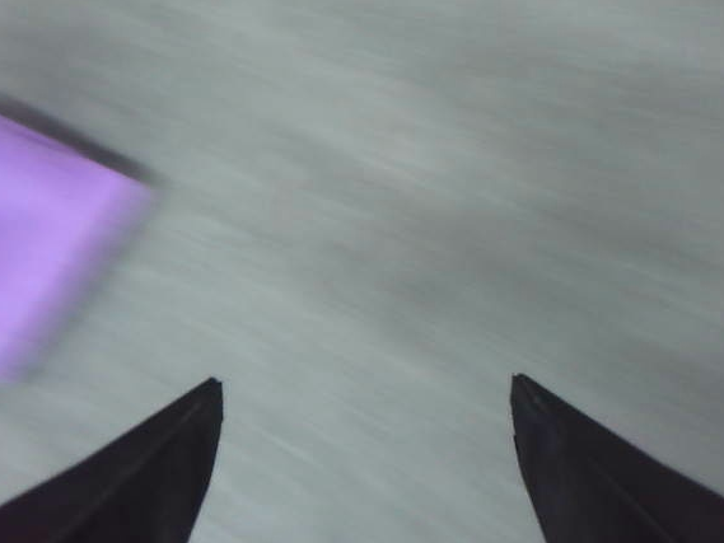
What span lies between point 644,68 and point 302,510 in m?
0.226

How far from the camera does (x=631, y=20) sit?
23.5cm

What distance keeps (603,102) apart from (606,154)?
0.022 meters

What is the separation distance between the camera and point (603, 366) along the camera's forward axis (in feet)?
0.714

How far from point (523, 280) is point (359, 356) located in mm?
73

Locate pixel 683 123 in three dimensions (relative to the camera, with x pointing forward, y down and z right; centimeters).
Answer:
(22.5, -5.8, 12.6)

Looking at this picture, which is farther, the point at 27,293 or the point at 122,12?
the point at 122,12

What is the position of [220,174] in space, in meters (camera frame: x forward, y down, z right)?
(0.262, -0.044, -0.064)

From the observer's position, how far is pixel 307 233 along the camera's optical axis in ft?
0.819

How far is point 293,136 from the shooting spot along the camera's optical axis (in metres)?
0.258

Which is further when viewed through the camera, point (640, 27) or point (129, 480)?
point (640, 27)

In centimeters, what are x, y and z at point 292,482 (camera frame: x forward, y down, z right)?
(23.8, 8.6, -2.9)

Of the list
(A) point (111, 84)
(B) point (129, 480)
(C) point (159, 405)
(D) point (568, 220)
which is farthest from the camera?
(A) point (111, 84)

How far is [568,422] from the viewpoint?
0.102m

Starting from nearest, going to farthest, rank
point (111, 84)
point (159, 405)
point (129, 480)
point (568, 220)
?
point (129, 480) → point (568, 220) → point (159, 405) → point (111, 84)

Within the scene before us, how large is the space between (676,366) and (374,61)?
0.572ft

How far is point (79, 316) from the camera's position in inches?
10.32

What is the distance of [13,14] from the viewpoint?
1.006ft

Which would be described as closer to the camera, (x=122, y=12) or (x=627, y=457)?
(x=627, y=457)

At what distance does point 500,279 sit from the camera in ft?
0.753

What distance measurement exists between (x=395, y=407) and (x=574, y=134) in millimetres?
132

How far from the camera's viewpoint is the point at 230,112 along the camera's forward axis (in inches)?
10.48

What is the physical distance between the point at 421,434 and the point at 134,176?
17.5 cm
